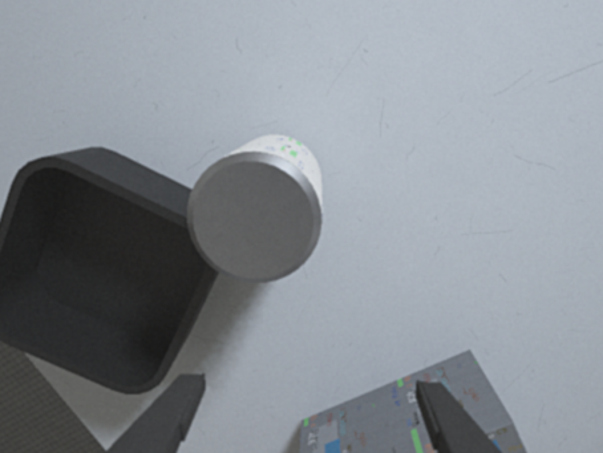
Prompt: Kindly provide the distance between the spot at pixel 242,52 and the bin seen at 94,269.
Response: 194 millimeters.

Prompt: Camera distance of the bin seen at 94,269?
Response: 369 millimeters.

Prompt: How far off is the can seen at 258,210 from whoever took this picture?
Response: 230 millimeters.

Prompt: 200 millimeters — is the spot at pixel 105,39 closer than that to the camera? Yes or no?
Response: No.

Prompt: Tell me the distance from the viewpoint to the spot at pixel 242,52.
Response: 329 millimeters.

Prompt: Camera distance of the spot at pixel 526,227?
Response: 350 millimeters.

